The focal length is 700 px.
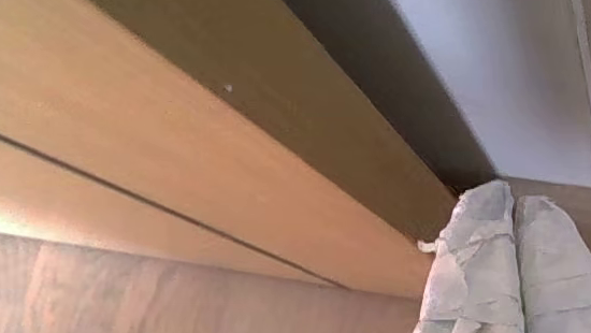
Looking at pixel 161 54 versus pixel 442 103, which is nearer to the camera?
pixel 161 54

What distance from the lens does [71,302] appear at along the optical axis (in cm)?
83.2

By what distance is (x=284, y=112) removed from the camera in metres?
0.245

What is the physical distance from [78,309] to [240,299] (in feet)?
0.662

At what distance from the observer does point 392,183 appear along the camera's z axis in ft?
1.094

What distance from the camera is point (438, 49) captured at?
0.389m

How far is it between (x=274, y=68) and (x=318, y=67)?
30 mm

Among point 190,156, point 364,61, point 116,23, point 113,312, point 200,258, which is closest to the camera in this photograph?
point 116,23

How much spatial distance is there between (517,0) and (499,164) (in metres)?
0.242

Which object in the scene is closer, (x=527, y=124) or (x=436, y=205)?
(x=436, y=205)

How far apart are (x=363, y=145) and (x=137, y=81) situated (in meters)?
0.113

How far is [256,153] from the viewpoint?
0.261 metres

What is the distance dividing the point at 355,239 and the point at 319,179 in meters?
0.119

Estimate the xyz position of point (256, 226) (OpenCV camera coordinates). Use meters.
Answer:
(-0.021, 0.036, 0.424)

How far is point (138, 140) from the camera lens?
0.287 m

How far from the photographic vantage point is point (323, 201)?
12.45 inches

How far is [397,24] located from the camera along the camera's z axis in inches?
14.70

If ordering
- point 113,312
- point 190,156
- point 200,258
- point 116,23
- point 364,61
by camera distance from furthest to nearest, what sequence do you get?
point 113,312 → point 200,258 → point 364,61 → point 190,156 → point 116,23

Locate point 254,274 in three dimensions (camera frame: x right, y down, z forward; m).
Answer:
(-0.040, 0.112, 0.735)

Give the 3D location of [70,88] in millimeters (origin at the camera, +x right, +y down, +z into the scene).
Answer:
(-69, -24, 243)

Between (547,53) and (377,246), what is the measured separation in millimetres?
144

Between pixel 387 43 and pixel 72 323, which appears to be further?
pixel 72 323

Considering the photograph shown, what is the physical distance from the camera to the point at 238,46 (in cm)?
22.0
